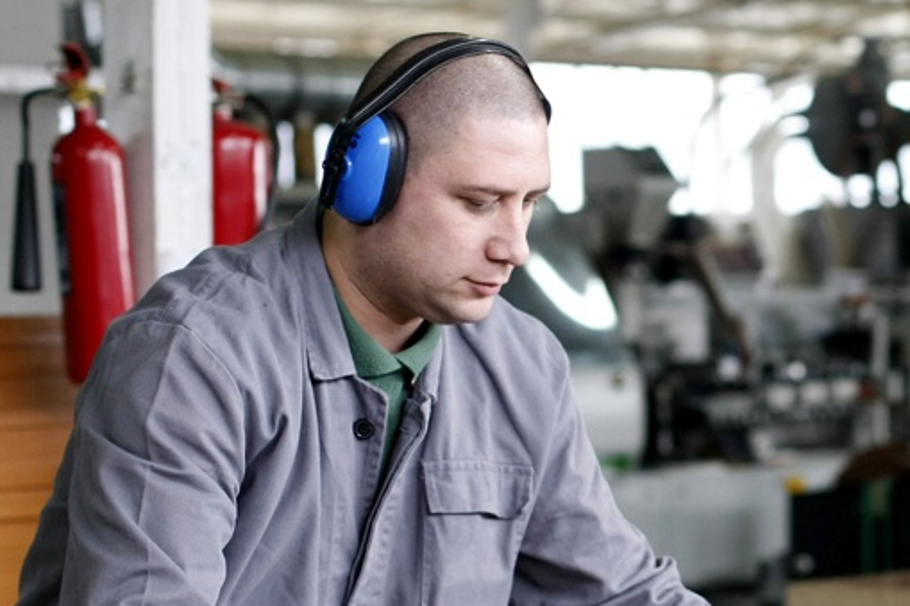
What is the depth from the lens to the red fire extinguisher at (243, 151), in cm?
375.8
